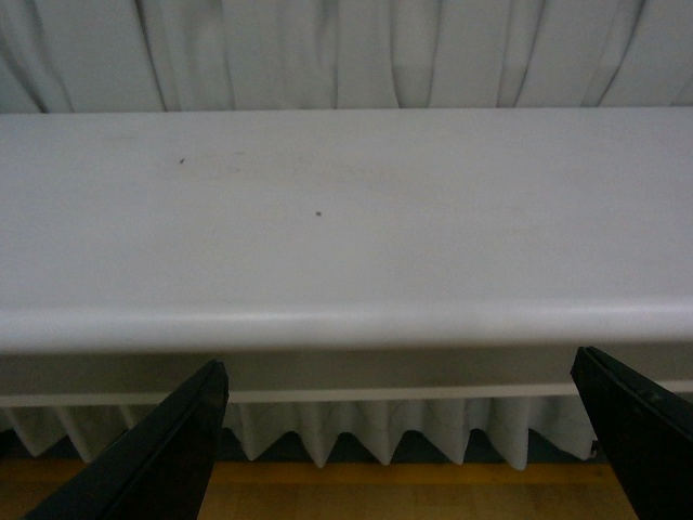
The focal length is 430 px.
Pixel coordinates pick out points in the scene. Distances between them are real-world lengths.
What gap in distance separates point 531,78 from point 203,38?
0.406 m

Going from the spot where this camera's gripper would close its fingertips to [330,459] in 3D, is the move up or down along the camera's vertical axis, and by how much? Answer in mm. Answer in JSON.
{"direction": "down", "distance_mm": 395}

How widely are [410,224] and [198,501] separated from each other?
293 millimetres

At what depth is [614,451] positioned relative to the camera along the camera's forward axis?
0.283 feet

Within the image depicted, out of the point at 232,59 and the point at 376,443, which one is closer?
the point at 232,59

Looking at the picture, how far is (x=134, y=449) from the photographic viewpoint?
7.1cm

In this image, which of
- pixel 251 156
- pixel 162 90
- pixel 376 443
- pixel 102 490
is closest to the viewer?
pixel 102 490

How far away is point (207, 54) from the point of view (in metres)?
0.517

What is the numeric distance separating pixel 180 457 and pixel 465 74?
0.579 m

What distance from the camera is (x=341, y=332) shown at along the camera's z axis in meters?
0.250

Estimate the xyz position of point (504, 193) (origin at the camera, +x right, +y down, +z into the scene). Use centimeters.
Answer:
(14.6, -6.7, 40.0)

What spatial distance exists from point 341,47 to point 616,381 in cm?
53.5

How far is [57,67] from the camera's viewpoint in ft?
1.795

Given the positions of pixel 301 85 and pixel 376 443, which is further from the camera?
pixel 376 443

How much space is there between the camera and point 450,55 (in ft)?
1.762

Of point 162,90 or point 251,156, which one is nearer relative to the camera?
point 251,156

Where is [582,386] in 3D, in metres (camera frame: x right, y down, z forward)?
(0.053, 0.027, 0.097)

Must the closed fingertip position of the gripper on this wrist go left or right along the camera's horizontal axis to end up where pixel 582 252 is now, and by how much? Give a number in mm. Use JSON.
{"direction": "right", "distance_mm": 167}

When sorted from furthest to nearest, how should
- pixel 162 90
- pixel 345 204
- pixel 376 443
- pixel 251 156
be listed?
pixel 376 443 → pixel 162 90 → pixel 251 156 → pixel 345 204

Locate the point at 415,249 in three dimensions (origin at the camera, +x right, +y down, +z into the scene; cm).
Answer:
(5.1, -1.2, 32.5)

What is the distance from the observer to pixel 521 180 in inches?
16.78

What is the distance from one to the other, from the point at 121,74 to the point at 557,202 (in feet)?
1.729

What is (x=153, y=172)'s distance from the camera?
0.453 m

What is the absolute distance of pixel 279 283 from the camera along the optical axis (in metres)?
0.293

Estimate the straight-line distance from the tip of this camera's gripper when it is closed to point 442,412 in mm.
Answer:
812

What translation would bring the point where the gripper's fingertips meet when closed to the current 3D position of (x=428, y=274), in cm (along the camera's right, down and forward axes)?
(4.8, -1.6, 19.9)

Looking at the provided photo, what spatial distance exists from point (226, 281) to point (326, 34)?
14.91 inches
